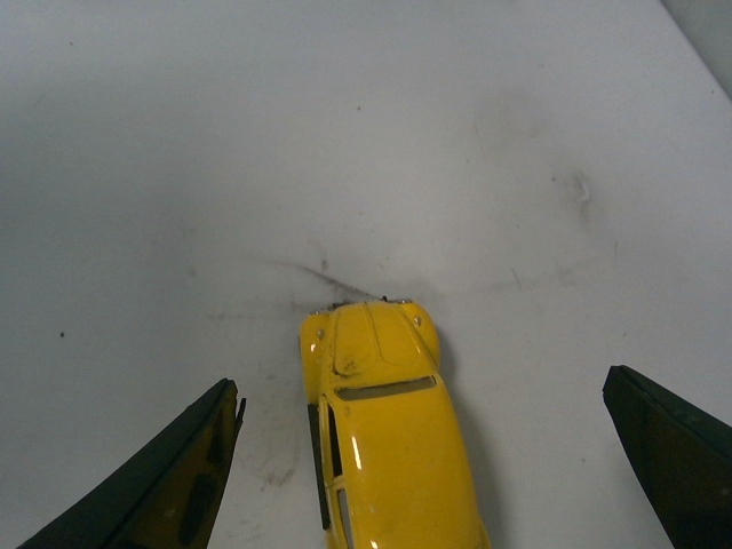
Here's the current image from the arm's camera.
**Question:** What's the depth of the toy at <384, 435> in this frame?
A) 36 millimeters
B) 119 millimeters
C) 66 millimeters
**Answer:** B

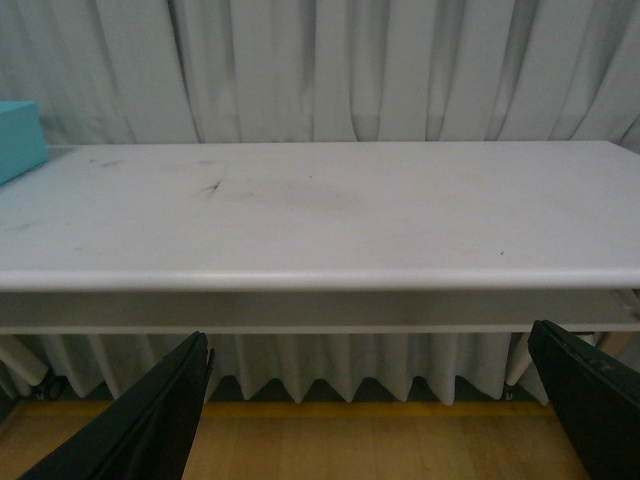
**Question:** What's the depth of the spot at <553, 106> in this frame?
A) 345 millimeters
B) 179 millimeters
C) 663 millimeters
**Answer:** C

